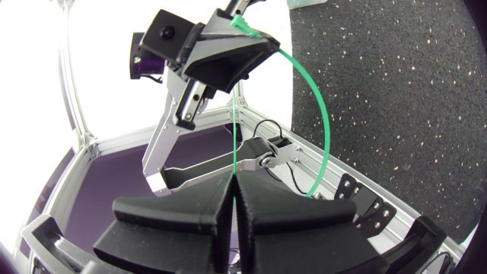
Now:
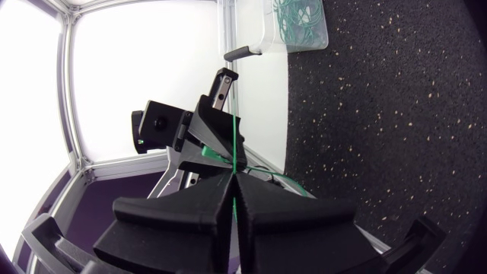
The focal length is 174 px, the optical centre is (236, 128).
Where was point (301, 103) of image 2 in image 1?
[305, 56]
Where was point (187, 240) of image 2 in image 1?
on the gripper
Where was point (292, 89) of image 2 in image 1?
[295, 43]
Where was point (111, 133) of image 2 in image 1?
[114, 105]
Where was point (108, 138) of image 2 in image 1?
[111, 110]
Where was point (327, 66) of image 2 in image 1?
[329, 18]
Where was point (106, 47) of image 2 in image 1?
[105, 21]
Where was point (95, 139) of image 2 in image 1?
[98, 113]
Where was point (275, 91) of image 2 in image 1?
hidden
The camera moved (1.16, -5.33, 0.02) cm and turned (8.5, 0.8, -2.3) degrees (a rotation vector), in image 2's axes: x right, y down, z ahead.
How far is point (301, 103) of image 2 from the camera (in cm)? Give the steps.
In image 1: (305, 56)
Lens distortion: too large to triangulate
Estimated depth ≈ 39.7 cm
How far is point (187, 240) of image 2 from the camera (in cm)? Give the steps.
In image 1: it moves with the camera, so can't triangulate
Estimated depth ≈ 3.5 cm
